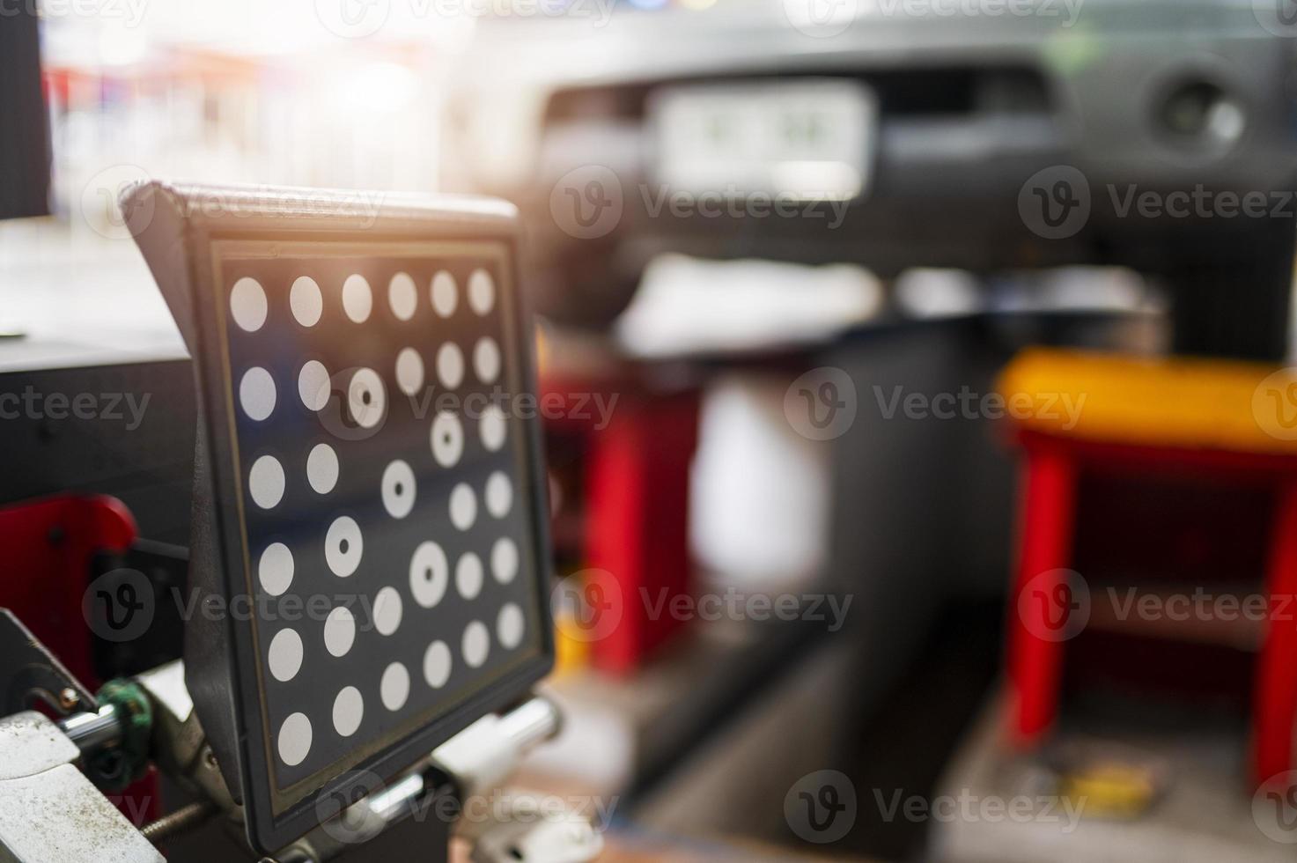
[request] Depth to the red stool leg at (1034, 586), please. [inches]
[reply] 97.3 in
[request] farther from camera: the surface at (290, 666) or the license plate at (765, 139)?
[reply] The license plate at (765, 139)
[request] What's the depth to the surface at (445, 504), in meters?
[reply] 1.354 m
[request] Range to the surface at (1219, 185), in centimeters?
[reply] 231.9 cm
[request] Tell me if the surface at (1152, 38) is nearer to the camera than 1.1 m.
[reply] No
